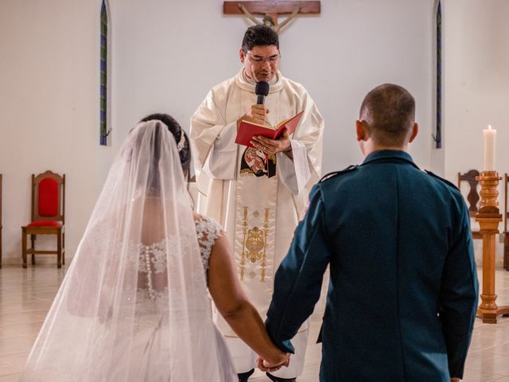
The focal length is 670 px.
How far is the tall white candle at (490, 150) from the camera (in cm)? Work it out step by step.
Opposite edges: (489, 125), (489, 171)
Real size ≈ 33.8 cm
Size in the image = 171 − 125 = 46 px
Distance = focal length × real size ÷ size in the image = 670 × 33.8 ÷ 46 = 492.3 cm
